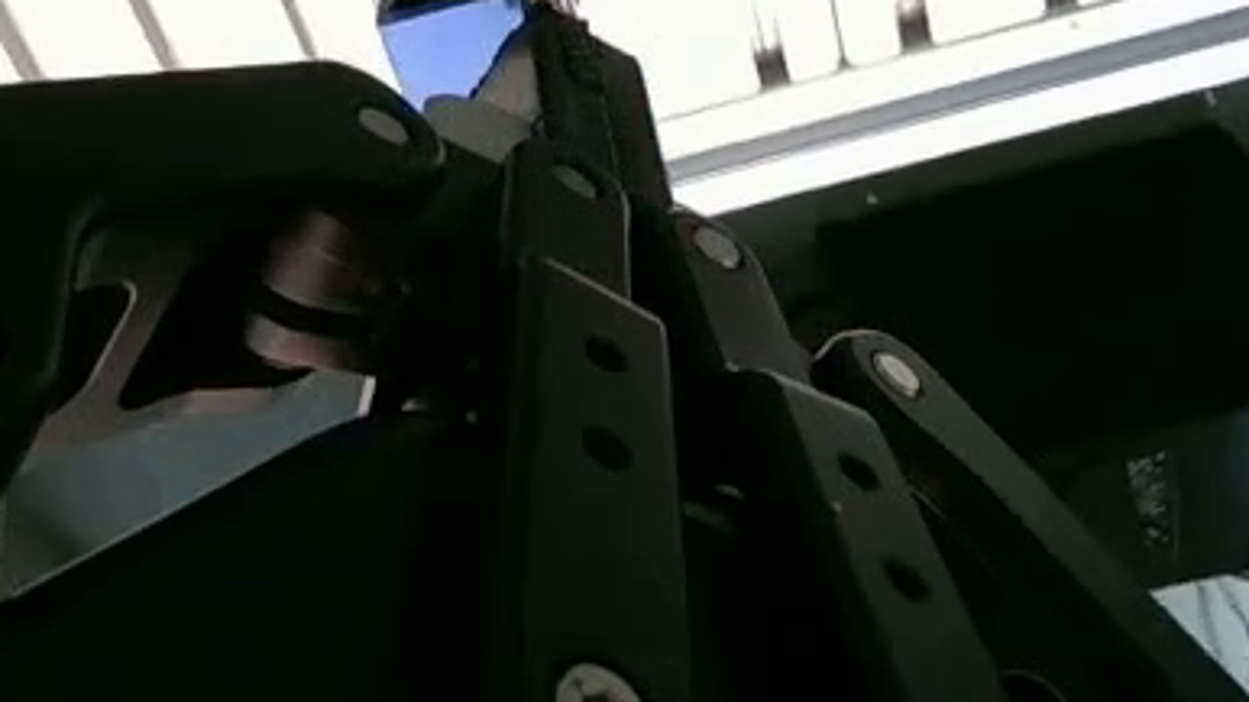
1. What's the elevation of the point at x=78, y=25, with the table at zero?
0.0 cm
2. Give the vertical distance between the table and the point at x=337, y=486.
26.4 cm
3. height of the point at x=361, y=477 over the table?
26.3 cm
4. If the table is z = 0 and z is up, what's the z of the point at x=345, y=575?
27.1 cm
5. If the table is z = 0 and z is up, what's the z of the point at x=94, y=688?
28.3 cm
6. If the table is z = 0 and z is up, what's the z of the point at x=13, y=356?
26.4 cm
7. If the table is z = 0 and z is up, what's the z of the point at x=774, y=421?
25.0 cm
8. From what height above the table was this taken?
32.2 cm
